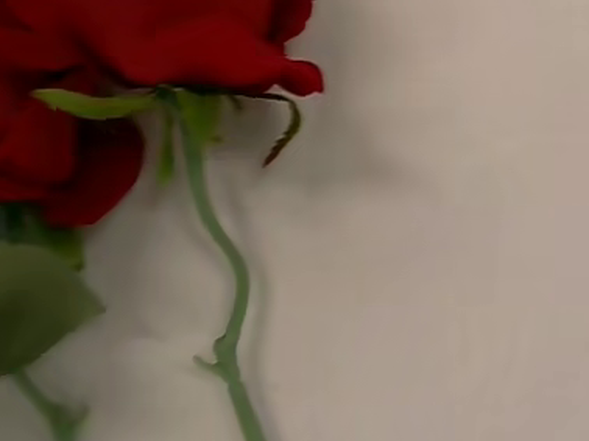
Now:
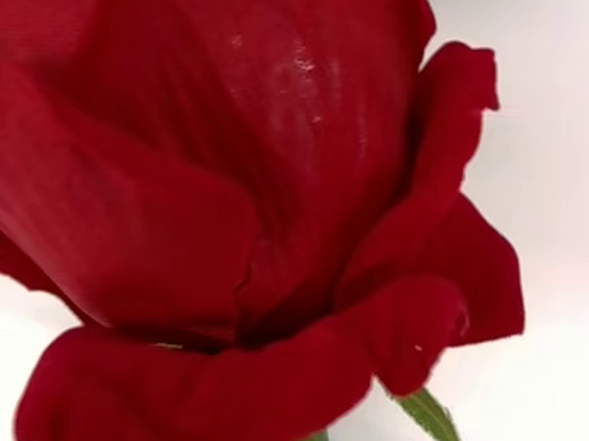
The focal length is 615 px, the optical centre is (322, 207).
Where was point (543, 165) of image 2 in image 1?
out of view
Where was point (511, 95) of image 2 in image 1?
out of view
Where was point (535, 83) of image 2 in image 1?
out of view
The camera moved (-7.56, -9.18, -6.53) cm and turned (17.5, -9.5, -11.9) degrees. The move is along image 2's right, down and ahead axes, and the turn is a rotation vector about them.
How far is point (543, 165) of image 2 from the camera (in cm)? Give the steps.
In image 1: out of view, so can't triangulate
Estimated depth ≈ 33.2 cm
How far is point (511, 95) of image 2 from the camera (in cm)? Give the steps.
In image 1: out of view, so can't triangulate
Estimated depth ≈ 35.7 cm
